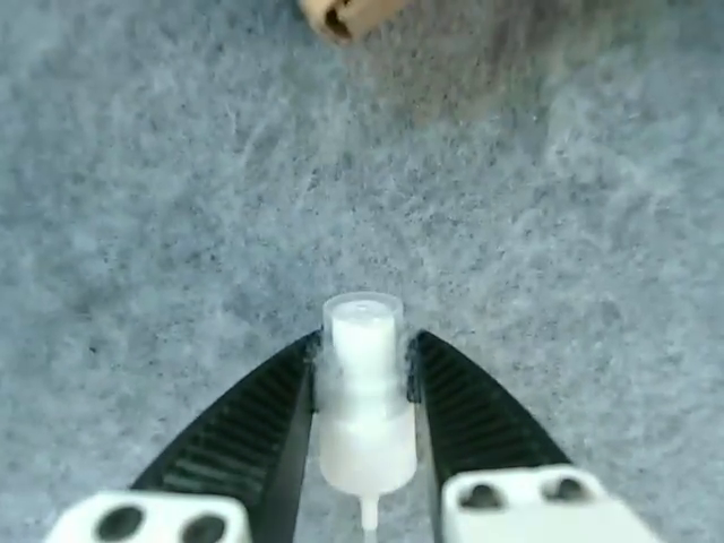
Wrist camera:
1. I want to know how far the point at (192, 465) is from the camera.
(a) 18 cm
(b) 4 cm
(c) 9 cm
c
2. I want to know how far the point at (293, 396) is from the camera.
(a) 23 cm
(b) 11 cm
b
3. I want to know how far the point at (710, 125) is from the camera.
(a) 5 cm
(b) 7 cm
(c) 3 cm
(d) 12 cm
d
